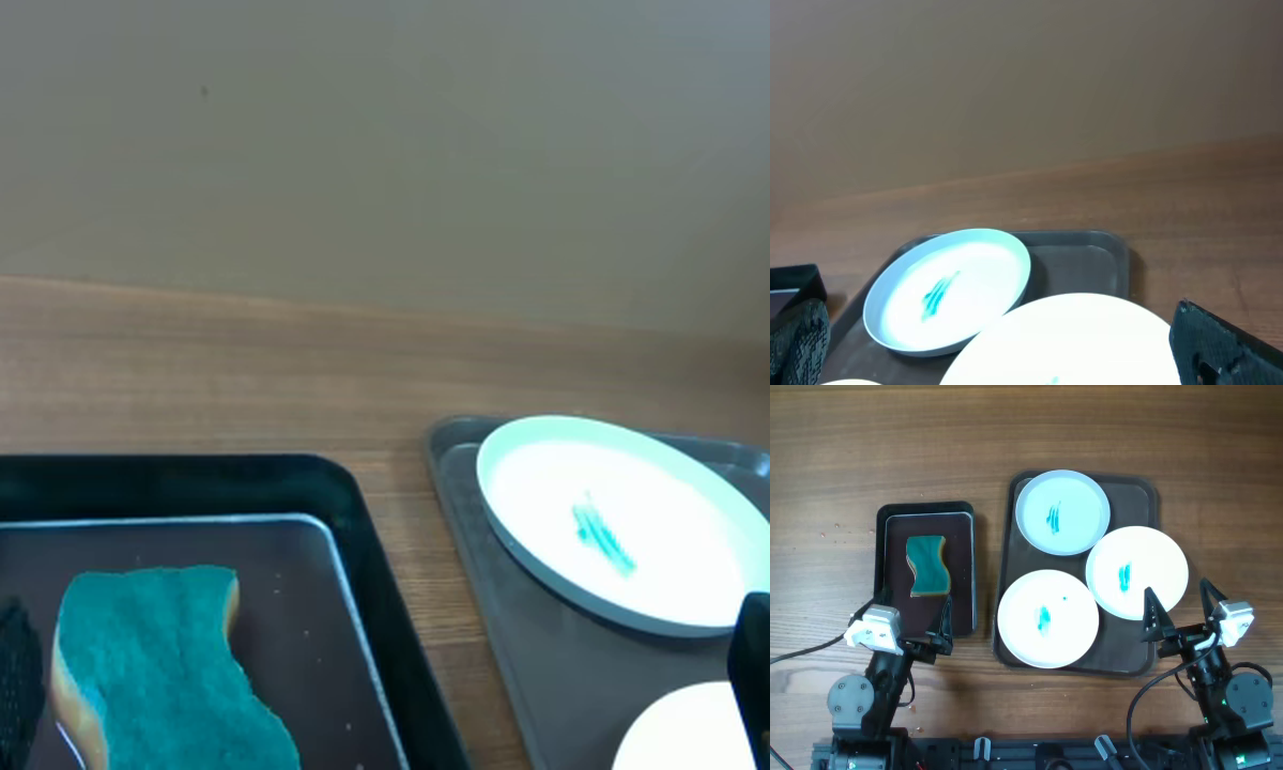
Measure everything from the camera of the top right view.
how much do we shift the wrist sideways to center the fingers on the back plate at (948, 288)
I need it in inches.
2.3 left
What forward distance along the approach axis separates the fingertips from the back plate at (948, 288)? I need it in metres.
0.243
